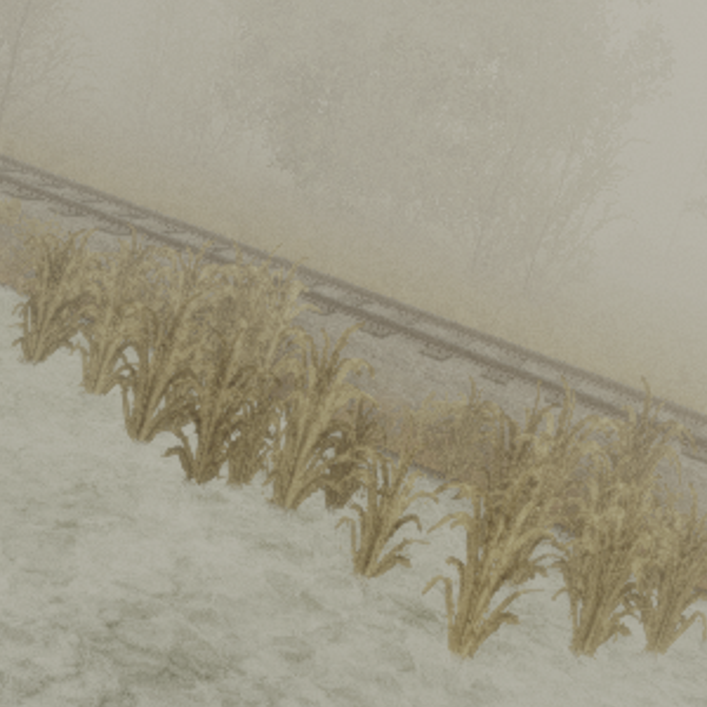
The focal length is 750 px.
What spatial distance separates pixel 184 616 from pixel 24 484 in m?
2.13

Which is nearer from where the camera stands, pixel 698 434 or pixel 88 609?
pixel 88 609

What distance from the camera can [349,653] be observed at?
613 centimetres

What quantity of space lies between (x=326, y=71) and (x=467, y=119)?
194 inches

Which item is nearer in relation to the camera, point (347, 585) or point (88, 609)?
point (88, 609)

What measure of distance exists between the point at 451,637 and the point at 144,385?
12.2 ft

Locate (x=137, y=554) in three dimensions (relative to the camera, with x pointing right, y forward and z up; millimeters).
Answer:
(-1691, 6635, -1578)

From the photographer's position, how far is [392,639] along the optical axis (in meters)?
6.41

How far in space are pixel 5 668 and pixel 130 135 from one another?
1201 inches

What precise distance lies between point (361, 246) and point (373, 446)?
15.0 m

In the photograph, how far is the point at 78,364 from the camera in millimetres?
10006

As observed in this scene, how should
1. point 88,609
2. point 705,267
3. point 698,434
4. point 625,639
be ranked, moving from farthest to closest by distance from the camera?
1. point 705,267
2. point 698,434
3. point 625,639
4. point 88,609

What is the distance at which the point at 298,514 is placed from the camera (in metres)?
7.90

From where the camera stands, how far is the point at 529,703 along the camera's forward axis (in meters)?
6.07

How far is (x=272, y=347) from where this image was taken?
32.1ft

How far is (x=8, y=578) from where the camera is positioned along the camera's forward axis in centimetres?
598

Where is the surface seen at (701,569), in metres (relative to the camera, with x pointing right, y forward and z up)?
(3.05, 6.52, -1.85)

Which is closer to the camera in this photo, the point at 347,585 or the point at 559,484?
the point at 347,585

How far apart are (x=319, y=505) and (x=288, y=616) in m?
1.89

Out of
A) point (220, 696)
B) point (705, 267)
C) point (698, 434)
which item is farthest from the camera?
point (705, 267)

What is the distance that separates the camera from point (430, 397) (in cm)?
952

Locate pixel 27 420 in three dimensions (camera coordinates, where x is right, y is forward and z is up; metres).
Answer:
(-3.25, 8.29, -0.61)
